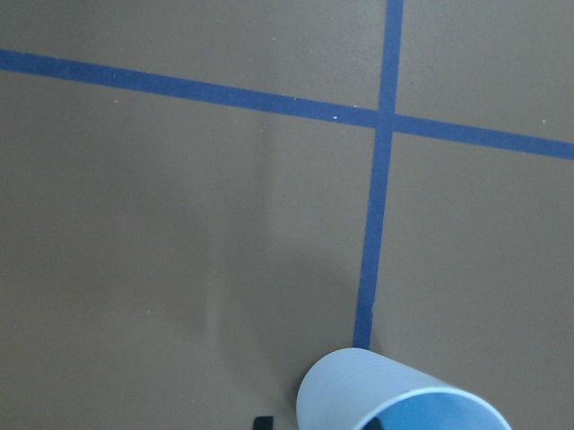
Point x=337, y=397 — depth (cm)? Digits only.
17.4
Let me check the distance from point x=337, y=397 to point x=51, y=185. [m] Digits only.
0.166
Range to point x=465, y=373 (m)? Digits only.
0.237
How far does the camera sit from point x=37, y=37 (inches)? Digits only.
8.0
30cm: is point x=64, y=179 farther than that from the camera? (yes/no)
No.
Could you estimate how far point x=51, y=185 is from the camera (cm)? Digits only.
20.3
